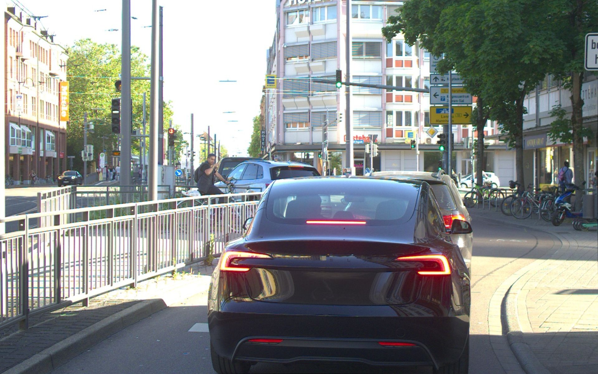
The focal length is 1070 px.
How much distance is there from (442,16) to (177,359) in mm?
31186

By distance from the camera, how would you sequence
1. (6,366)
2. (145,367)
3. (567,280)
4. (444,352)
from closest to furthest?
1. (444,352)
2. (6,366)
3. (145,367)
4. (567,280)

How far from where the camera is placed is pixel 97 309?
1035 cm

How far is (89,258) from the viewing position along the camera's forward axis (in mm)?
10243

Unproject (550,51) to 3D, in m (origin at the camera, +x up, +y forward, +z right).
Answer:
(3.33, 27.24, 6.47)

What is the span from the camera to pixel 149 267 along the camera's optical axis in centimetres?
1189

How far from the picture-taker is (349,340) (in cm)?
677

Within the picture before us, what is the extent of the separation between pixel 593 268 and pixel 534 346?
290 inches

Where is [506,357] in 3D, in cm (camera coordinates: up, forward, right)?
(-142, 880, 173)

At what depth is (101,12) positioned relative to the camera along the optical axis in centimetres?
2988

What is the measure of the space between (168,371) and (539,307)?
511cm

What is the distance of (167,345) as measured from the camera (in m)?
9.07

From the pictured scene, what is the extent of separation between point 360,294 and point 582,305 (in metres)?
5.82

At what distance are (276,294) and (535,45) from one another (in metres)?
22.2

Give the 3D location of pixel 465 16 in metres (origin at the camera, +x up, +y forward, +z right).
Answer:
(4.67, 30.17, 4.76)

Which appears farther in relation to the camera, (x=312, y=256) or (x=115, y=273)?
(x=115, y=273)

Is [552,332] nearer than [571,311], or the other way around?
[552,332]

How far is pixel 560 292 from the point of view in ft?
43.0

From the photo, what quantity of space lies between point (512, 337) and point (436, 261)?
10.4 feet

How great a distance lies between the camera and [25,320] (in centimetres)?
883

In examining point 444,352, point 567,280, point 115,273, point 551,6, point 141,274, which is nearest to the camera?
point 444,352

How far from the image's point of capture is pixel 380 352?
678cm
